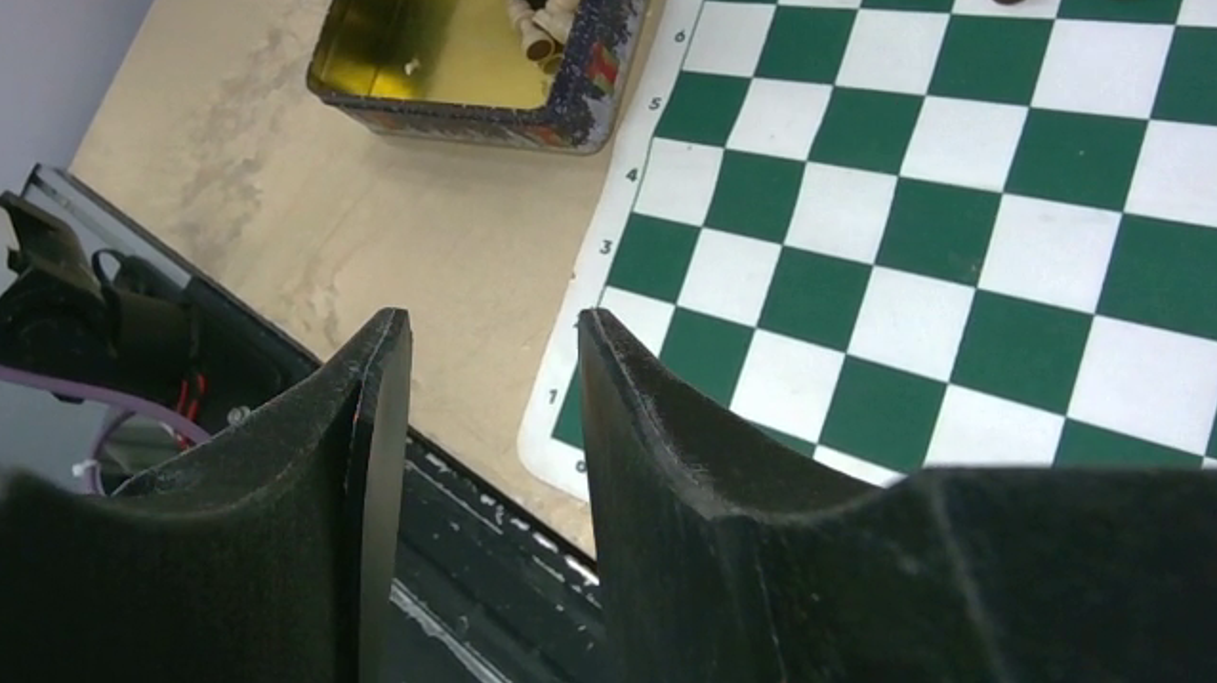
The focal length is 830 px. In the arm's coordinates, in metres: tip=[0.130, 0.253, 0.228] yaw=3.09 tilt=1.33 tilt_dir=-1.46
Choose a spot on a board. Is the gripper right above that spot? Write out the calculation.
Board: at (939, 241)
Where the gripper would land: (805, 456)
Error right in the image ~ 0.060 m
Error up in the image ~ 0.076 m
Image right, in the arm's axes = (cos(yaw), sin(yaw)) = (cos(3.09), sin(3.09)) = (-0.999, 0.052)
Image up, in the arm's axes = (-sin(yaw), cos(yaw)) = (-0.052, -0.999)
Move = error right * image right + error up * image up = 0.060 * (-0.999, 0.052) + 0.076 * (-0.052, -0.999) = (-0.064, -0.073) m
Goal = tip + move = (0.130, 0.253) + (-0.064, -0.073) = (0.066, 0.180) m
Distance to move = sqrt((-0.064)**2 + (-0.073)**2) = 0.097 m
Lined up (within 0.02 m)? 0.097 >= 0.02, so no
